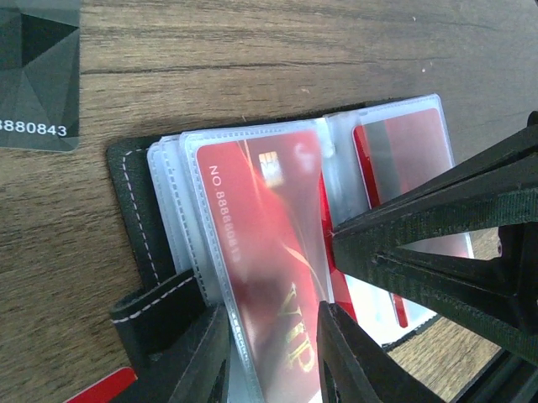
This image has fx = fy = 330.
Which side of the frame, left or right, holds the black VIP card seen at <39, 29>?
A: right
B: left
B
Which way could the black VIP card seen at <39, 29> slide in the image and risk hitting the red VIP card seen at <262, 180>, right or left?
A: left
B: right
B
